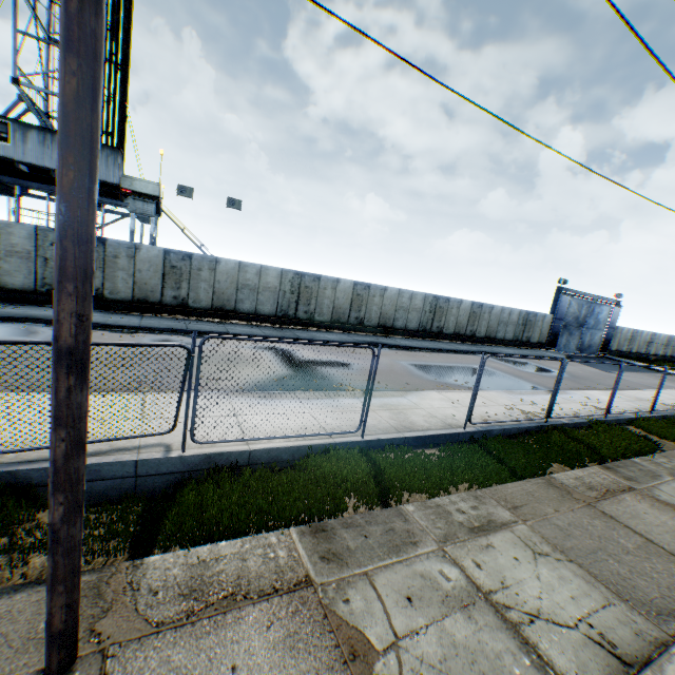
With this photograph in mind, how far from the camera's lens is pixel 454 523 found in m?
5.39

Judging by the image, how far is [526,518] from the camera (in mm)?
5859

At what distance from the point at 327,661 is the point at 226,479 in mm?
3154

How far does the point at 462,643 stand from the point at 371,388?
454cm

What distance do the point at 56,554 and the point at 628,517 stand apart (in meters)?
8.78

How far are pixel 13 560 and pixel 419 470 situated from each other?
6136mm

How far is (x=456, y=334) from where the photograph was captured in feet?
89.0

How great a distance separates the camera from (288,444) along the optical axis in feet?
22.7

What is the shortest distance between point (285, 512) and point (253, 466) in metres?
1.67

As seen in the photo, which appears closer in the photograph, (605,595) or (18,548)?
(18,548)

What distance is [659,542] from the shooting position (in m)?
5.83

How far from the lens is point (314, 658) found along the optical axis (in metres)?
3.17

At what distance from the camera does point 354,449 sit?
7219mm

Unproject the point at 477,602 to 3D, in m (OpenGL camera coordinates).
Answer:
(1.68, -3.19, -4.05)

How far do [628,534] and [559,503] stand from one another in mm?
1035

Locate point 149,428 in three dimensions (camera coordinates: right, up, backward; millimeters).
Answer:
(-3682, -1784, -6602)

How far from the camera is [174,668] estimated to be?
115 inches

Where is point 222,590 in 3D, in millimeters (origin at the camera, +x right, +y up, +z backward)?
(-1254, -2744, -3666)

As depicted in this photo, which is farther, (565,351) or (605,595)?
(565,351)

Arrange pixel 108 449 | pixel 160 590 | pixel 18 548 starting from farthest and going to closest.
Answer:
pixel 108 449, pixel 18 548, pixel 160 590

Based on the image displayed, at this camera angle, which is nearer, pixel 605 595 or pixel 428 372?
pixel 605 595

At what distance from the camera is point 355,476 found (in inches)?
243

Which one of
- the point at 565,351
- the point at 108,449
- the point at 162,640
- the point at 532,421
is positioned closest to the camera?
the point at 162,640
